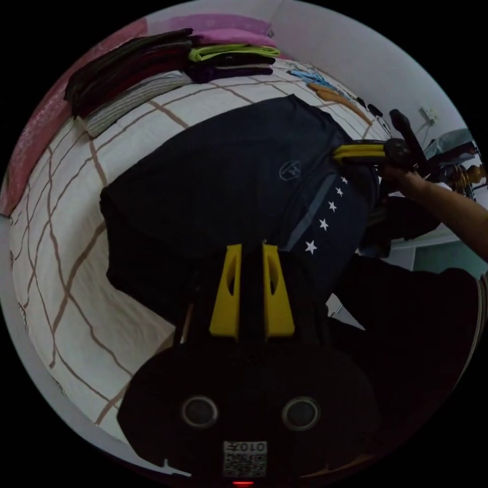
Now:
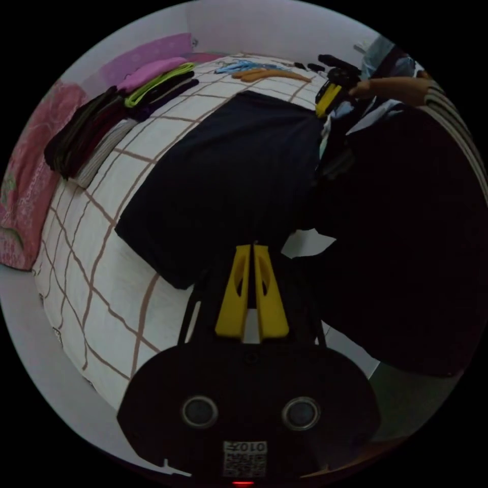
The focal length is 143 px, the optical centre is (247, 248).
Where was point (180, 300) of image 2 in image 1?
hidden
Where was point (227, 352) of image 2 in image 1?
on the gripper
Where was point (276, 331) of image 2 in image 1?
on the gripper
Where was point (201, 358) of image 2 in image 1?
on the gripper
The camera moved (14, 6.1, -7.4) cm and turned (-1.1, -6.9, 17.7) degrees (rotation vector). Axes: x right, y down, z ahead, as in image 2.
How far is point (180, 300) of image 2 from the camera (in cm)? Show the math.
Match in image 1: hidden, so can't triangulate
Depth ≈ 23.2 cm
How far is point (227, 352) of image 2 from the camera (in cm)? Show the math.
Match in image 1: it moves with the camera, so can't triangulate
Depth ≈ 4.9 cm
